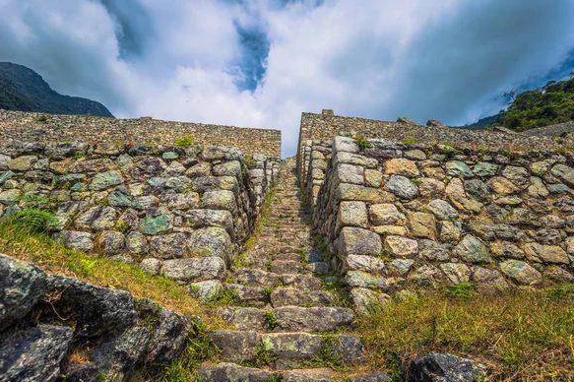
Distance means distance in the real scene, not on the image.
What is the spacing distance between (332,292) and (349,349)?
3.63 ft

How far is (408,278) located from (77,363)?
3459mm

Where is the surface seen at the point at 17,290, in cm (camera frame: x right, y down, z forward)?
(-118, 44, 120)

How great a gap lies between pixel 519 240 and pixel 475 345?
3055 millimetres

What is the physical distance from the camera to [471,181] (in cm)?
473

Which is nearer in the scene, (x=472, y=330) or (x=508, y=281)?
(x=472, y=330)

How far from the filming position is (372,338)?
2.54 meters

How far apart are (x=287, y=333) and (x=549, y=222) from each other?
4621mm

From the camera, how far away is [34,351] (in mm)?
1234

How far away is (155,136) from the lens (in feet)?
59.7

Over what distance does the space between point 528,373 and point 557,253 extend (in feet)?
11.5

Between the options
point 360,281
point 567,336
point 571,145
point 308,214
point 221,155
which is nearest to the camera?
point 567,336

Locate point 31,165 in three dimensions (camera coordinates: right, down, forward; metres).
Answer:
(-4.17, -0.41, 4.44)

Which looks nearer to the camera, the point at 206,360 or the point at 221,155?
the point at 206,360

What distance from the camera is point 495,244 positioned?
4.04 m

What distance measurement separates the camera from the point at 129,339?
1758 millimetres

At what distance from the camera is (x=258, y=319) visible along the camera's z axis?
300 cm

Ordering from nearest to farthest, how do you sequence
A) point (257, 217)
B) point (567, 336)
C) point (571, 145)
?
point (567, 336), point (257, 217), point (571, 145)

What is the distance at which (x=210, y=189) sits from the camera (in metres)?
4.34

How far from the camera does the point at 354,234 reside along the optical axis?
3875 mm

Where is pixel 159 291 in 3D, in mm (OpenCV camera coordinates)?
(-1289, 1017, 2743)

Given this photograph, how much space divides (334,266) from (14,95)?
178 ft

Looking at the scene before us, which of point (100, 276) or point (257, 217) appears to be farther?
point (257, 217)
